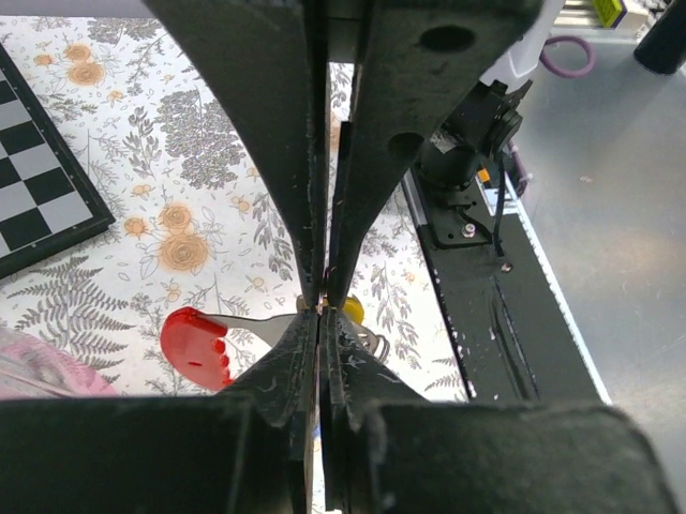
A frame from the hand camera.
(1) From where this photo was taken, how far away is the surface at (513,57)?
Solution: 0.365 meters.
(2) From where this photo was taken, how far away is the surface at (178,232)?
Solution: 0.443 meters.
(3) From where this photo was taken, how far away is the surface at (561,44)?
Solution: 0.716 meters.
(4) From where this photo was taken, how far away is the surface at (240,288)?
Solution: 0.423 meters.
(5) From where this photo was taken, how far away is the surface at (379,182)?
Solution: 0.105 meters.
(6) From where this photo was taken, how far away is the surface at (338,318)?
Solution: 0.129 meters.
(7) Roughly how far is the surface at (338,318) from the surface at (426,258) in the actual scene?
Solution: 0.357 meters.
